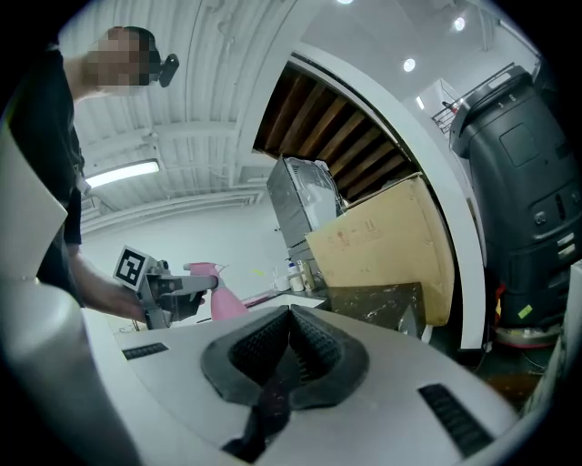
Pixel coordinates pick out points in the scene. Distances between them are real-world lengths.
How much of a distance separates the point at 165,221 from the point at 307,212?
2783 millimetres

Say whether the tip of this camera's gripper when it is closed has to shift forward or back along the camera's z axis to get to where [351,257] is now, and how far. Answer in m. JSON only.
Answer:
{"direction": "forward", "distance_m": 0.379}

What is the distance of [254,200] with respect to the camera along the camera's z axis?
10.000 ft

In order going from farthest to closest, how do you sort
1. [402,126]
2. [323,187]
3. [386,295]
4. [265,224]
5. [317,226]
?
[265,224], [323,187], [317,226], [402,126], [386,295]

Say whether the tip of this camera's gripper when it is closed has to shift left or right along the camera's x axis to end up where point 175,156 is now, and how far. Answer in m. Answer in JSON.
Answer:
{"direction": "left", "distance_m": 1.729}

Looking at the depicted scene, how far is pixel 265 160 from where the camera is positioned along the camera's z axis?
6.920ft

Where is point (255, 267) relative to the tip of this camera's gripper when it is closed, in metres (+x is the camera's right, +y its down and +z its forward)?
(-0.707, 0.622, 2.579)

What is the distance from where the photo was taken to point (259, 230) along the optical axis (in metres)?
2.980

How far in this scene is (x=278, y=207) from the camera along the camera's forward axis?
1.479 meters

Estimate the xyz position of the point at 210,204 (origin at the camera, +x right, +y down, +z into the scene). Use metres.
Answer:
(-1.603, -0.581, 2.472)

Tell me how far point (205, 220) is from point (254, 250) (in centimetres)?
116.6

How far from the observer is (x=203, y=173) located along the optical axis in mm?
2150

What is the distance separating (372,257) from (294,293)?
1.658 feet

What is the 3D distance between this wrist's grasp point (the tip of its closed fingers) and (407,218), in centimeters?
38.3

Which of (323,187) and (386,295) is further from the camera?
(323,187)

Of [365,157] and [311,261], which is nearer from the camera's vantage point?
[311,261]

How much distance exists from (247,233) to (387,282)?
2.755 meters

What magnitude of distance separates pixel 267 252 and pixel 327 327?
290.3cm

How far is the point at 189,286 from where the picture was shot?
0.210 meters

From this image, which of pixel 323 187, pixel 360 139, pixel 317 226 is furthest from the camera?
pixel 360 139

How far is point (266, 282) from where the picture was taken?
2.677 m

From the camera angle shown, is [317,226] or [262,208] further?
[262,208]

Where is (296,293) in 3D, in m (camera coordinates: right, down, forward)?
(0.031, 0.338, 0.740)

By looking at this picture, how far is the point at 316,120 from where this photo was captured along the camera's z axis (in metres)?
1.518

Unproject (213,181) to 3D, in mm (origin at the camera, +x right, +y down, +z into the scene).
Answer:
(-1563, -1042, 2444)

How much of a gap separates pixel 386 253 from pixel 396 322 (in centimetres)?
22.4

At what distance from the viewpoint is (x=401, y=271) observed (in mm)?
343
